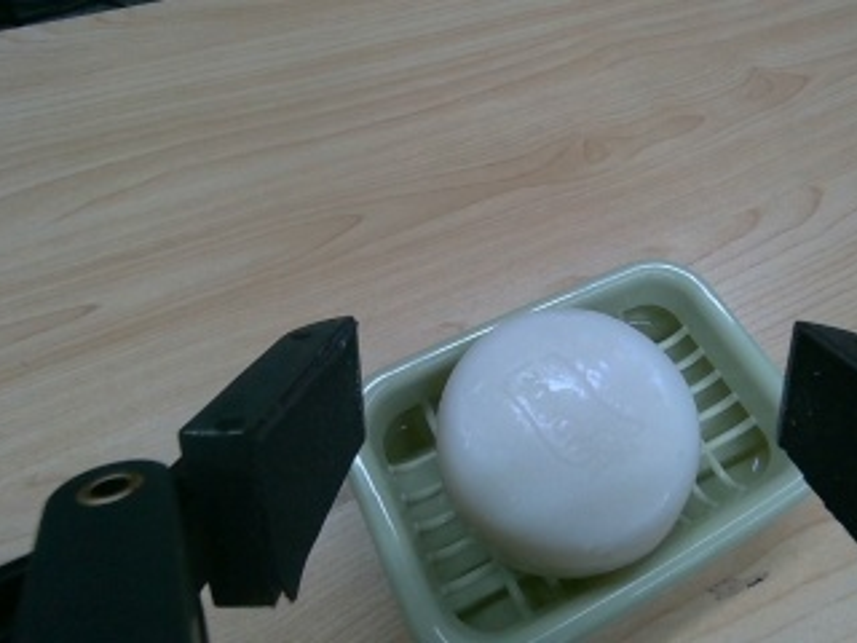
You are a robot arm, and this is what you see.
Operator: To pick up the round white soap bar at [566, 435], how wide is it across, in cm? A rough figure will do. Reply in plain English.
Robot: The real width of the round white soap bar at [566, 435] is roughly 6 cm.
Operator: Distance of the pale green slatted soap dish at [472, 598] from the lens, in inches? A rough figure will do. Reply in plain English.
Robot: In this image, the depth of the pale green slatted soap dish at [472, 598] is roughly 6 in.
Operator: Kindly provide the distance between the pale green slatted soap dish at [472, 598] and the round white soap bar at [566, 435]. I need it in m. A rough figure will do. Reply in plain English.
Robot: Measured in 3D, the distance from the pale green slatted soap dish at [472, 598] to the round white soap bar at [566, 435] is 0.05 m.
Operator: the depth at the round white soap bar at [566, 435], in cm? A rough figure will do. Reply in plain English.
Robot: The camera sees the round white soap bar at [566, 435] at a depth of 14 cm.
